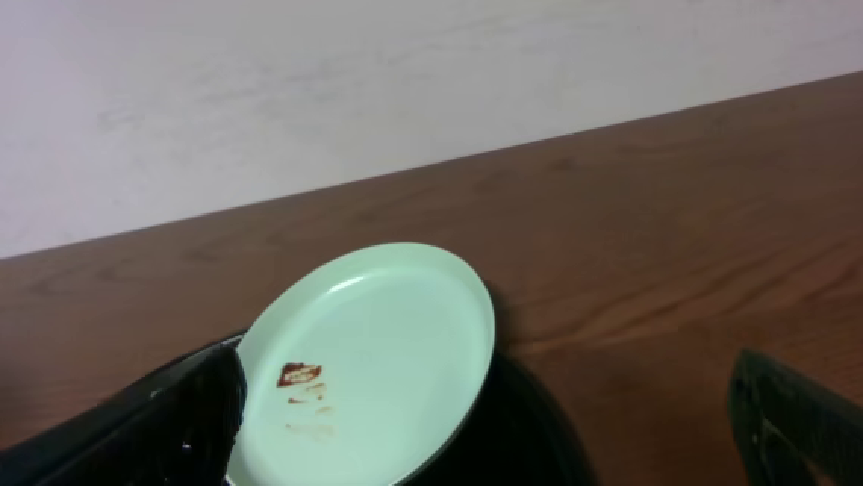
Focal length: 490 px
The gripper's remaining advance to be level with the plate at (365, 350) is 18.2 centimetres.
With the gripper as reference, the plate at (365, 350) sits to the left.
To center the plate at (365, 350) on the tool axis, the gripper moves 7.6 centimetres left and 14.5 centimetres down.
